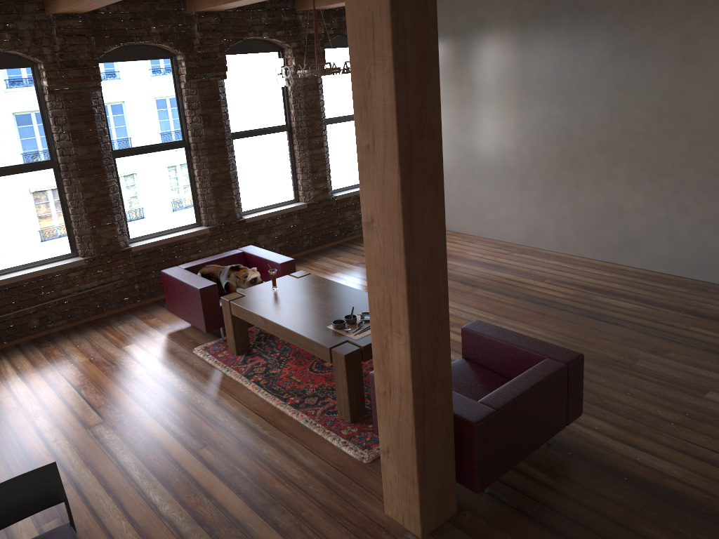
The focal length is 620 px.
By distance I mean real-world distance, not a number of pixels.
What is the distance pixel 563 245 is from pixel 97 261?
544 centimetres

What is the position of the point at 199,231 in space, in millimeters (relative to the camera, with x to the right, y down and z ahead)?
(-1915, -105, 7424)

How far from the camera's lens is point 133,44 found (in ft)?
22.0

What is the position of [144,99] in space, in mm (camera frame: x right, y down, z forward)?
(-2397, -1581, 6950)

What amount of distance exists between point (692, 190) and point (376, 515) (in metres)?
4.82

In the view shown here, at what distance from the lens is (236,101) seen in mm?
7696

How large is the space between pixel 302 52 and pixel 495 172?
2932 millimetres

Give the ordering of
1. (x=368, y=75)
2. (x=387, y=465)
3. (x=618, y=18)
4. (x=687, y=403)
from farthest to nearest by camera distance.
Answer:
1. (x=618, y=18)
2. (x=687, y=403)
3. (x=387, y=465)
4. (x=368, y=75)

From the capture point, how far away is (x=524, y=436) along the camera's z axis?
362 cm

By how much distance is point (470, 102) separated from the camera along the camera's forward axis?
8.23 m

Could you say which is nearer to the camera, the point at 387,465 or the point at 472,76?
the point at 387,465

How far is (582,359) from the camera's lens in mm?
3926

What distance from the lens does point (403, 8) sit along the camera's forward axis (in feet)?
8.61

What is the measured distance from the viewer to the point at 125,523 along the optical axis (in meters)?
3.63

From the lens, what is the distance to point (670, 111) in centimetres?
634

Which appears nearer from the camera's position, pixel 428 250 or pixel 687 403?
pixel 428 250

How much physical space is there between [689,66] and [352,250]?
14.7ft

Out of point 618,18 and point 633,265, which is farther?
point 633,265

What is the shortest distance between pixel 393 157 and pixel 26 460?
3476mm

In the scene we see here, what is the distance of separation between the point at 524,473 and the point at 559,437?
464 mm

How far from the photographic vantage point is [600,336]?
17.9ft

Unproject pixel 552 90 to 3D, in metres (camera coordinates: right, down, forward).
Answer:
(2.26, -1.76, 7.28)

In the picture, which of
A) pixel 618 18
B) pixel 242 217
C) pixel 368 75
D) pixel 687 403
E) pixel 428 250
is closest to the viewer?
pixel 368 75
